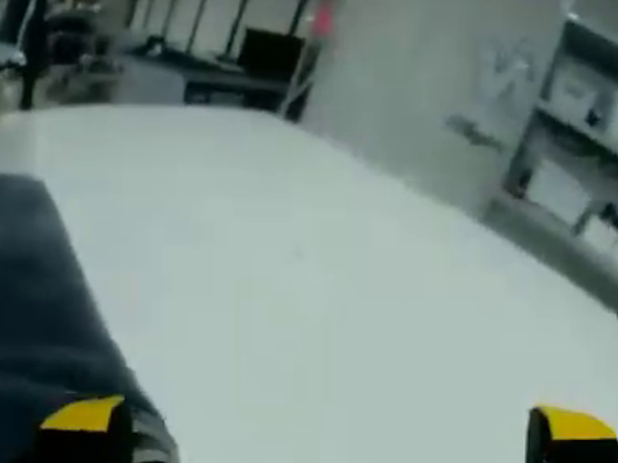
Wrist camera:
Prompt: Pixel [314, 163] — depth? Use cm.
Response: 78

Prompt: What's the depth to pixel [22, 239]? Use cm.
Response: 23

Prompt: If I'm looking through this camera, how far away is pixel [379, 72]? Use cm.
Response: 250

